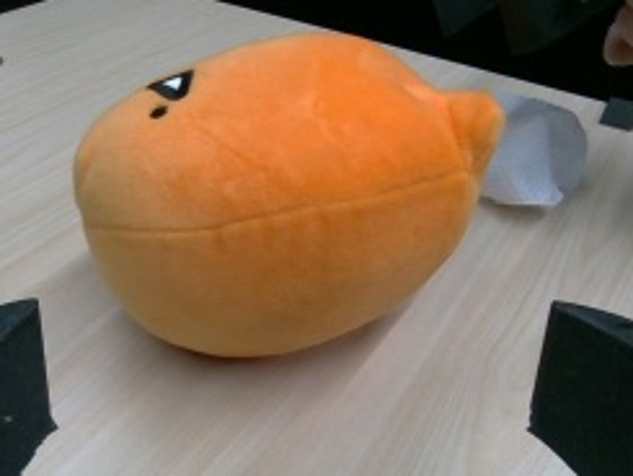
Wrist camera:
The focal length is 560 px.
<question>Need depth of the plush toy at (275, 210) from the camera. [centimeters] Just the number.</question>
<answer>16.7</answer>
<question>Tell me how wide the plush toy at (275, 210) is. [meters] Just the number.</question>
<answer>0.143</answer>
